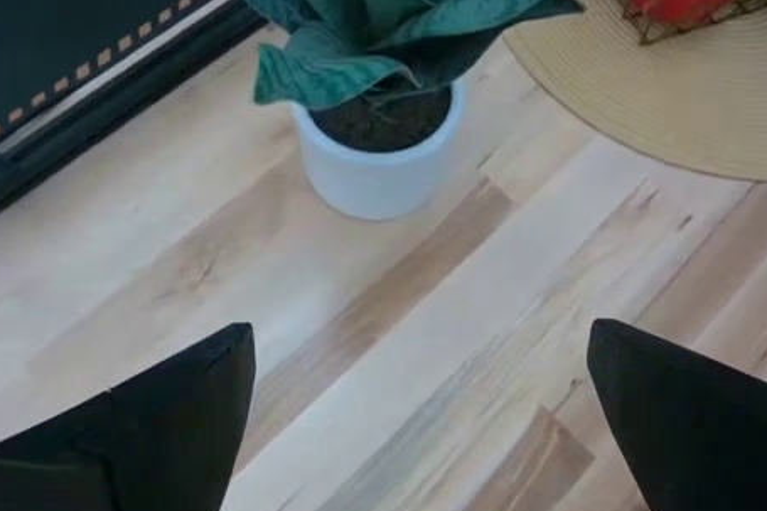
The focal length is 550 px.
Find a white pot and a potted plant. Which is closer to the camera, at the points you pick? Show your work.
White pot: pixel (376, 186), depth ≈ 30.6 cm
Potted plant: pixel (391, 10), depth ≈ 22.3 cm
Comparison: 22.3 < 30.6
Closer: potted plant
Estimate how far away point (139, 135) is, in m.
0.37
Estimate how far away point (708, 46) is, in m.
0.40
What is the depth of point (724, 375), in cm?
7.8
